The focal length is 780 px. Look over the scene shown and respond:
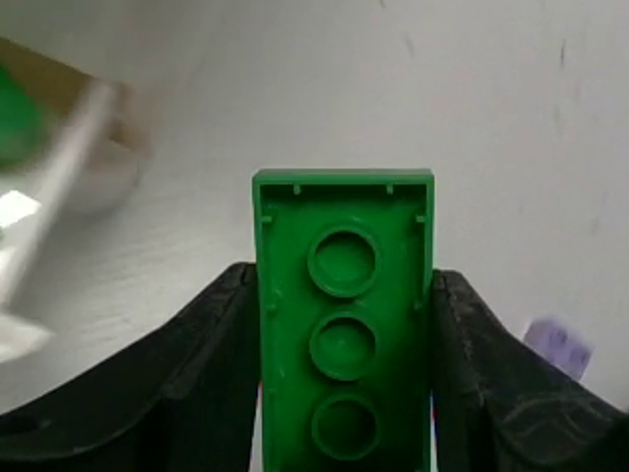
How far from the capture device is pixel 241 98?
0.401 metres

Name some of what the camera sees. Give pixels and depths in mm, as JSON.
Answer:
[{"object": "dark green lego", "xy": [344, 340], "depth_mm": 148}]

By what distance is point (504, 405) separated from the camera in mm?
82

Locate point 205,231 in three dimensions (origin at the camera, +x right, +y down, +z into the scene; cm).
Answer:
(-5.2, -0.3, 38.3)

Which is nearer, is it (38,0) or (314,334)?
(314,334)

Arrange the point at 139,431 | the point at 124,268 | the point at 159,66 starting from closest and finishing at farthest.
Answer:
1. the point at 139,431
2. the point at 159,66
3. the point at 124,268

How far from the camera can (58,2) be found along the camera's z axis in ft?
0.618

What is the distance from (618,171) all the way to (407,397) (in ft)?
1.195

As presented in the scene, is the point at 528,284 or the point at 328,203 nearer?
the point at 328,203

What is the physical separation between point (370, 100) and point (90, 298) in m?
0.177

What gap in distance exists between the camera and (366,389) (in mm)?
150

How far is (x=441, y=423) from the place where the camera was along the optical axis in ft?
0.408

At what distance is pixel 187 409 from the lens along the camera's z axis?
0.091 metres

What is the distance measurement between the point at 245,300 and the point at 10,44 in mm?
172

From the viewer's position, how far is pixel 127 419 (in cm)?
8.0

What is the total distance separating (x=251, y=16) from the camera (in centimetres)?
41.1

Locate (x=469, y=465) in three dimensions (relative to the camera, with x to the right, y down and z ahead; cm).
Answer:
(1.7, 2.5, 8.6)

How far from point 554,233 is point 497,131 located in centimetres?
6.7
